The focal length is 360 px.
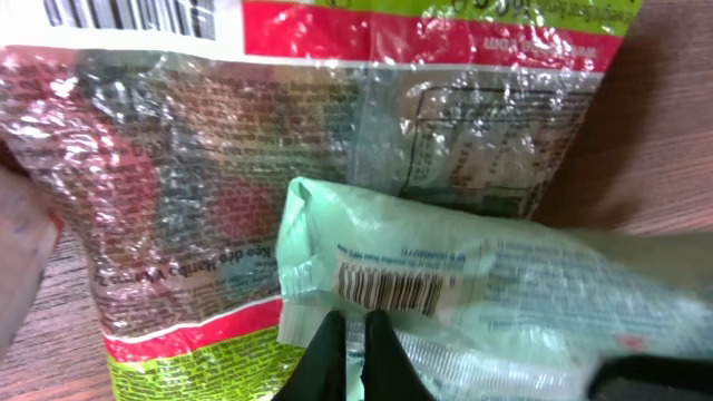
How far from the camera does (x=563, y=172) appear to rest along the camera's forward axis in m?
0.132

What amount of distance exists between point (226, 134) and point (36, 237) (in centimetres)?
4.1

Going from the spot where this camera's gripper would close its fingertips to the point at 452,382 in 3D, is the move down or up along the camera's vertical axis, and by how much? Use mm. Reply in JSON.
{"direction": "down", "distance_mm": 18}

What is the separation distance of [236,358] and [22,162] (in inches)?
2.71

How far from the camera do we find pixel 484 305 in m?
0.093

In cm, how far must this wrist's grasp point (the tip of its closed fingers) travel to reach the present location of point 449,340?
2.6

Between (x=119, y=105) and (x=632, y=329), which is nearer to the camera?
(x=119, y=105)

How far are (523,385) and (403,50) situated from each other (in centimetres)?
9.8

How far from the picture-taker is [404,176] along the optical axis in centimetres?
8.7

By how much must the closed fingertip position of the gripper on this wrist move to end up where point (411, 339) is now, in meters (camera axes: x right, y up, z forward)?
(0.015, -0.003, 0.001)

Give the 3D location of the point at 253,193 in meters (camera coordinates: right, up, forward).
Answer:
(-0.023, 0.002, 0.080)

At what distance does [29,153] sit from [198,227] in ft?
0.103

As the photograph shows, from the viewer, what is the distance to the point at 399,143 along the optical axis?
8.2cm

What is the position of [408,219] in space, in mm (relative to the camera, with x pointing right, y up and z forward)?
(12, -4, 84)

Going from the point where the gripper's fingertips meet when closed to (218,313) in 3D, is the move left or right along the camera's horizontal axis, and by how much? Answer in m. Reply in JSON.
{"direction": "left", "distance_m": 0.035}

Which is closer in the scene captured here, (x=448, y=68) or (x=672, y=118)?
(x=448, y=68)

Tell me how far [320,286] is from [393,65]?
5.5 centimetres

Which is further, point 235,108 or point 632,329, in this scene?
point 632,329

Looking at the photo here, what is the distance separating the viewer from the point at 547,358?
0.328ft

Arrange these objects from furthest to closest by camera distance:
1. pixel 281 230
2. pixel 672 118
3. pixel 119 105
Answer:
pixel 672 118, pixel 281 230, pixel 119 105

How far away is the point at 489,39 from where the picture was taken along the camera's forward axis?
7.8 centimetres

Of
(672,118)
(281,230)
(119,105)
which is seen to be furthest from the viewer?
(672,118)

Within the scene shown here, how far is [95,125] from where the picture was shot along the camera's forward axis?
63mm

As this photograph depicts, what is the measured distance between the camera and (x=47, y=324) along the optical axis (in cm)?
9.8

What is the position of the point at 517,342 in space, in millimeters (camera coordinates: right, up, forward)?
(43, -38, 97)

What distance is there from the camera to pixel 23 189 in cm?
6.7

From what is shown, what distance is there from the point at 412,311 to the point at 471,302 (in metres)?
0.015
